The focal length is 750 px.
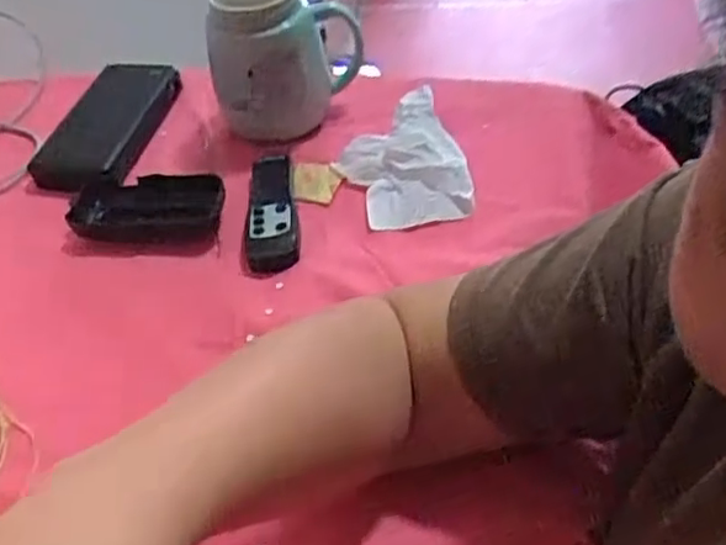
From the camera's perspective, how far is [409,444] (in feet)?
1.215

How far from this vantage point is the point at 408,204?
1.753ft

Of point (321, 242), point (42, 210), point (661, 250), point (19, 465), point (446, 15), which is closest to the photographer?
point (661, 250)

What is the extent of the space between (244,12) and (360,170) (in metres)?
0.138

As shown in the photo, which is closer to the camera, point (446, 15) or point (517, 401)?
point (517, 401)

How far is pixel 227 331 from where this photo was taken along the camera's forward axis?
477 mm

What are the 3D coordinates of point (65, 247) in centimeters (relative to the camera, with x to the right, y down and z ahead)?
(-21.5, -1.8, 54.5)

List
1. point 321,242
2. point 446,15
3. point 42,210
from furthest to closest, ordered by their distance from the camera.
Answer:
point 446,15
point 42,210
point 321,242

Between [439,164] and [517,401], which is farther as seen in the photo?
[439,164]

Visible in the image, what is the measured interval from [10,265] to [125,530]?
1.298 feet

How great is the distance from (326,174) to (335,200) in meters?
0.031

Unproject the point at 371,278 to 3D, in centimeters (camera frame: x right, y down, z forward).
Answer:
(0.6, 0.4, 50.5)

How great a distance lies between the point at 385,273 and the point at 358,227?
0.041 metres

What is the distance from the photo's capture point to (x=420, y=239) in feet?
1.717

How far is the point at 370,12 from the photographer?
241.8cm

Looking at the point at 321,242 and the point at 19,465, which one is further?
the point at 321,242

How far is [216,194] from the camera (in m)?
0.560

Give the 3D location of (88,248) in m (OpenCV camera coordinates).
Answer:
(-0.200, -0.017, 0.546)

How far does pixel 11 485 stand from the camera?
40.5cm

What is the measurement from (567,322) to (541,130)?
0.949 ft

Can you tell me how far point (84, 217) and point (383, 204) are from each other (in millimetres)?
217

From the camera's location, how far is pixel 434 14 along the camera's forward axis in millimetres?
2787

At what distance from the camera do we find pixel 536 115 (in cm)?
61.4
